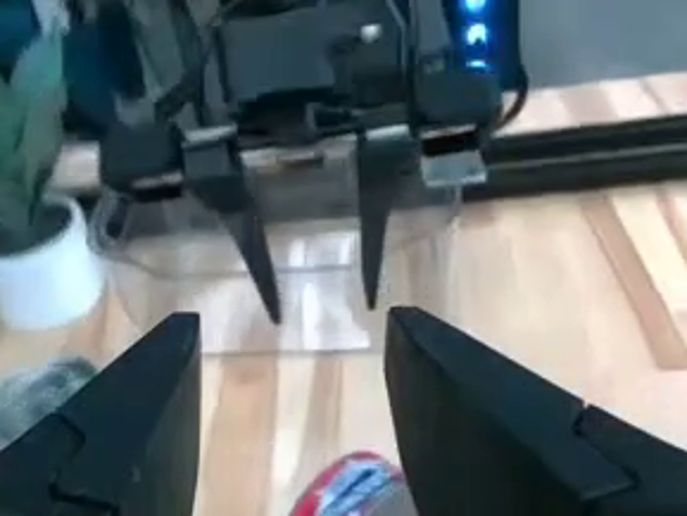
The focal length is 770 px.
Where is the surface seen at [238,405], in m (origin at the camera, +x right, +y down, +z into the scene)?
(-0.072, 0.099, 0.520)

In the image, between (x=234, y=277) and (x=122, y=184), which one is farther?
(x=234, y=277)

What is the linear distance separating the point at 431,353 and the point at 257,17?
0.810 ft

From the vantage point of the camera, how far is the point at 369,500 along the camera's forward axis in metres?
0.361

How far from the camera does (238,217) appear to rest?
1.170ft

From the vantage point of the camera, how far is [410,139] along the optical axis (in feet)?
1.131

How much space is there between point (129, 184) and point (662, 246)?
1.363 ft

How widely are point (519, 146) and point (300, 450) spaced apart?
355mm

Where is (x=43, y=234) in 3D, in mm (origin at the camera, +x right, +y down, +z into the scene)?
(-236, -18, 584)

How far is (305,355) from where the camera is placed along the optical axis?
0.550 metres

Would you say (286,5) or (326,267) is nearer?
(286,5)

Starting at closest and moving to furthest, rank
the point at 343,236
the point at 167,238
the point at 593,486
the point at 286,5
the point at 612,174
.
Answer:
1. the point at 593,486
2. the point at 286,5
3. the point at 343,236
4. the point at 167,238
5. the point at 612,174

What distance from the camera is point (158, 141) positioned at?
34.8cm

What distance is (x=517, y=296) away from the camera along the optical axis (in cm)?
57.7

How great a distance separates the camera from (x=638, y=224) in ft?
2.043

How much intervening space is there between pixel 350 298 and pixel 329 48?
22.2cm

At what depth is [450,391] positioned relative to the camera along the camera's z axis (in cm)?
8.5

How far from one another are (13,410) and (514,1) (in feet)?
6.988

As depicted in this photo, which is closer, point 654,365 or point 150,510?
point 150,510

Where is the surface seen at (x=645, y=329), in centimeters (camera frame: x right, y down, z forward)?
(19.4, 4.6, 53.9)

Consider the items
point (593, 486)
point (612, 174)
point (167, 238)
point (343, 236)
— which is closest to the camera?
point (593, 486)

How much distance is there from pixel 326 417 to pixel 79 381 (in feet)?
0.545

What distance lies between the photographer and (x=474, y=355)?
0.302 feet
